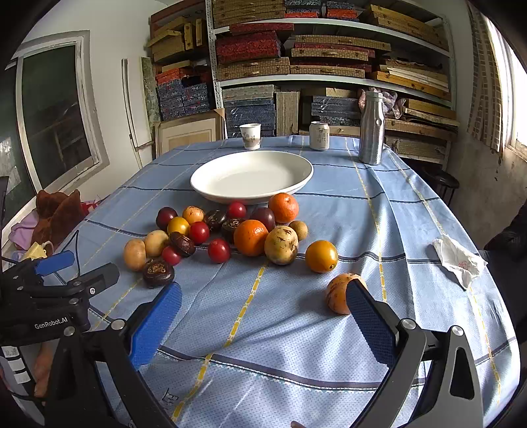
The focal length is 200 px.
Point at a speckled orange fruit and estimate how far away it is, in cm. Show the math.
Position in the image: (251, 233)
Edges: (245, 255), (254, 219)
Apparent size = √((254 − 245)² + (255 − 219)²) = 37 px
Physical size ≈ 4.5 cm
Depth = focal length × physical size / apparent size = 200 × 4.5 / 37 = 24.3 cm
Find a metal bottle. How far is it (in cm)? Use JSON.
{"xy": [372, 120], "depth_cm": 43.6}
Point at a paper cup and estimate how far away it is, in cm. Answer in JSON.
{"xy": [249, 129], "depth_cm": 61.2}
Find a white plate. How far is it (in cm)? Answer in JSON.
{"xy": [247, 177], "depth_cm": 44.8}
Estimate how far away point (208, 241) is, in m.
0.292
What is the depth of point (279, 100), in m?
1.287
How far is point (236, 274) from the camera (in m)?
0.235
